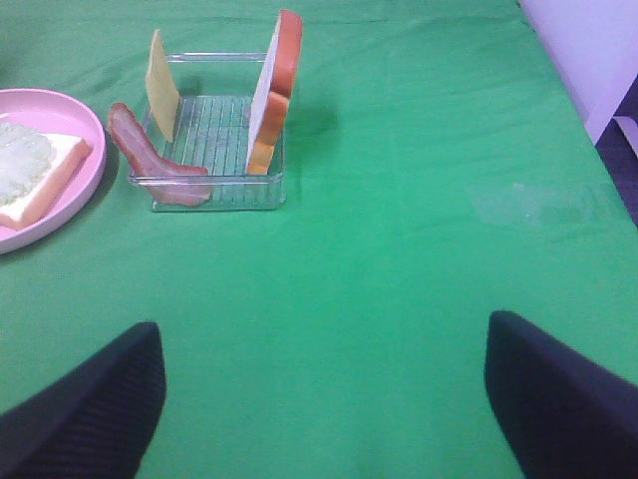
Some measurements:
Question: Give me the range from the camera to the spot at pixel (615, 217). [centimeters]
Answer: The camera is 46.4 cm from the spot at pixel (615, 217).

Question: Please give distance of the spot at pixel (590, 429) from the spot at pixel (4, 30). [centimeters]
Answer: About 76.9 cm, straight-line.

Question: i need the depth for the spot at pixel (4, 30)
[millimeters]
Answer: Estimated at 642 mm.

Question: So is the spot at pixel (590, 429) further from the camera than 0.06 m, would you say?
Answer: Yes.

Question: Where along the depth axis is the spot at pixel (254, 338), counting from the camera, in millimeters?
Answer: 380 mm or so.

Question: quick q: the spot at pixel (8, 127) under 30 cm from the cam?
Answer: No.

